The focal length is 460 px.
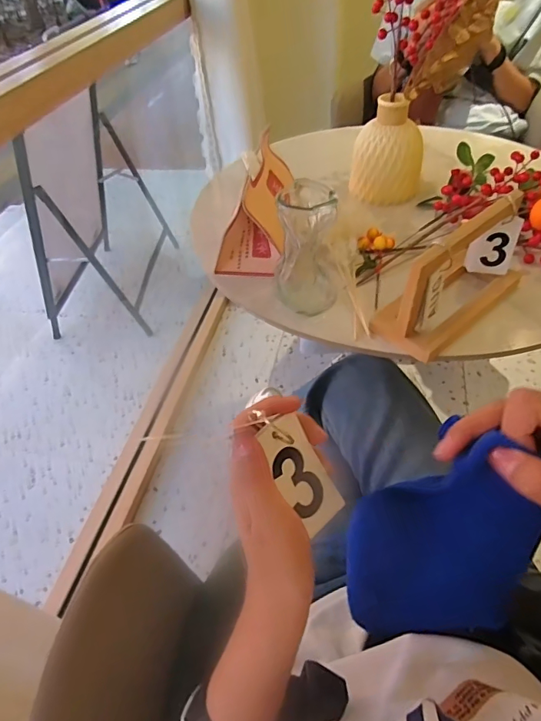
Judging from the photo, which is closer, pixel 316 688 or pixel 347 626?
pixel 316 688

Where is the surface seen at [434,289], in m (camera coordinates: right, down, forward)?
(0.182, -0.079, 0.509)

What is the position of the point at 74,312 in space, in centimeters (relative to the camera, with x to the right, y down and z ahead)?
(-76.3, -18.7, 178.7)

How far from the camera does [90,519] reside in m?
1.150

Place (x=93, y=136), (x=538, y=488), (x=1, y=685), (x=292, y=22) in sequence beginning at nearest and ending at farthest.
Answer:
(x=538, y=488) → (x=1, y=685) → (x=292, y=22) → (x=93, y=136)

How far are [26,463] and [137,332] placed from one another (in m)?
0.576

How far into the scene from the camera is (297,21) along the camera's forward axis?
134.9cm

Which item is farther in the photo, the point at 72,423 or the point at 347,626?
the point at 72,423

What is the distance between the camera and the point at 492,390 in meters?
1.365

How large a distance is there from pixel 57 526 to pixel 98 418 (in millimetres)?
330

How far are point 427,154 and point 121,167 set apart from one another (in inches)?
55.39

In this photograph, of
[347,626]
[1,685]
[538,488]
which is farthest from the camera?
[1,685]

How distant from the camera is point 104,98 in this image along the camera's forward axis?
1.692 m

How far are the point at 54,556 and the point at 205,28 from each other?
4.588 ft

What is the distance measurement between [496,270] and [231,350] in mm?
1050

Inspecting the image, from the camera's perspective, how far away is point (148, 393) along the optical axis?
1.451 m

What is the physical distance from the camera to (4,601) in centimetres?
55.9

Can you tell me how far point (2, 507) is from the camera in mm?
1210

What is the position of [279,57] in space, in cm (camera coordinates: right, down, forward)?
(2.7, -93.1, 140.7)

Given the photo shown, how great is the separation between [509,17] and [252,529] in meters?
1.453

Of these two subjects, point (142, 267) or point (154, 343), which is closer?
point (154, 343)

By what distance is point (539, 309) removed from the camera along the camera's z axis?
575mm

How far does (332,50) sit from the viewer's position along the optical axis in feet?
4.584
